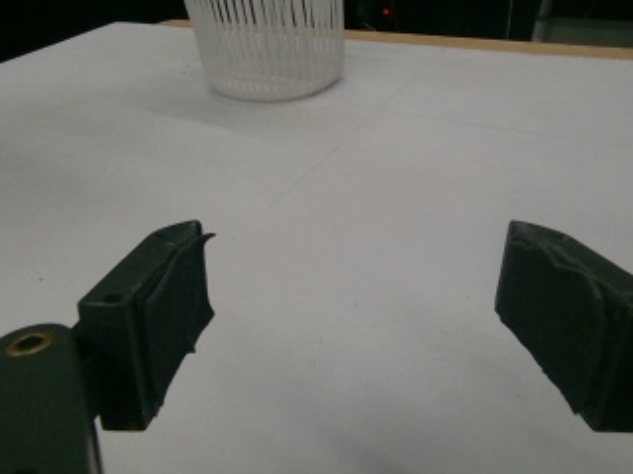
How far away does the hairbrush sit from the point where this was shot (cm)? not found
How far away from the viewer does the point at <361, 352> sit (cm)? 16.2 cm
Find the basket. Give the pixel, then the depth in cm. <268, 44>, 31.1 cm
